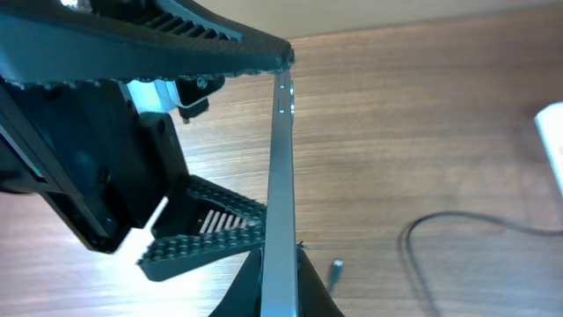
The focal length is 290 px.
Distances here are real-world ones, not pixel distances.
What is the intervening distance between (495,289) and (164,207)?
0.422 m

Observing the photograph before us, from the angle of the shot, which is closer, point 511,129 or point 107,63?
point 107,63

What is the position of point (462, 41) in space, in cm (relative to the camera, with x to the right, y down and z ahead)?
(33.1, -20.9, 51.0)

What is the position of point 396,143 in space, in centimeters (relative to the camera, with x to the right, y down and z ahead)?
(18.9, -2.2, 45.7)

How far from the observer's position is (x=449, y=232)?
0.397m

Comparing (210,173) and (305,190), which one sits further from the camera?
(210,173)

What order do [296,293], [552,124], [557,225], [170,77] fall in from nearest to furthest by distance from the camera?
[296,293] → [170,77] → [557,225] → [552,124]

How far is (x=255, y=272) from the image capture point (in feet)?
0.244

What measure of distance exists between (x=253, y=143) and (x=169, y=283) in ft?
0.835

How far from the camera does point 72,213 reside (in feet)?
0.433

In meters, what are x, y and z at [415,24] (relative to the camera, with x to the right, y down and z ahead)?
(0.261, -0.254, 0.538)

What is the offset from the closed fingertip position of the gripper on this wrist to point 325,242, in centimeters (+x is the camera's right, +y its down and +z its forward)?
(6.8, 8.9, 32.1)

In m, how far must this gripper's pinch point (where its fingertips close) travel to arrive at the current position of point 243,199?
0.083

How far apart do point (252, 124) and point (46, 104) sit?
416 mm

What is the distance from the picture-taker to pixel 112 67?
0.275 feet

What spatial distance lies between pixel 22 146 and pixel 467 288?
46.6 centimetres

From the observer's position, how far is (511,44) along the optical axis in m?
0.494

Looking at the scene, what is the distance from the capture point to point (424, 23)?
0.536 metres

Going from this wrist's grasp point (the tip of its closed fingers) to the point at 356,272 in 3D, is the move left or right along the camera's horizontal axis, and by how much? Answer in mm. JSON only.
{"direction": "right", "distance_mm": 109}

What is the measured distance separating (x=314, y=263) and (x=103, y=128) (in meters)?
0.352

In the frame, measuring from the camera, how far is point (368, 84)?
0.505 m

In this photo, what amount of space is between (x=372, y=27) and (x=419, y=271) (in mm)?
439

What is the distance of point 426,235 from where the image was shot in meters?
0.400

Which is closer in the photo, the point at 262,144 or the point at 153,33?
the point at 153,33

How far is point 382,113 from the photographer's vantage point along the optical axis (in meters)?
0.480

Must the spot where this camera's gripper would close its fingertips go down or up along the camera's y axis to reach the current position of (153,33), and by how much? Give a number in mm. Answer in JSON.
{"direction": "up", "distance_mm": 73}

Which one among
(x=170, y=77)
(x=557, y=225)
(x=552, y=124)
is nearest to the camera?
(x=170, y=77)
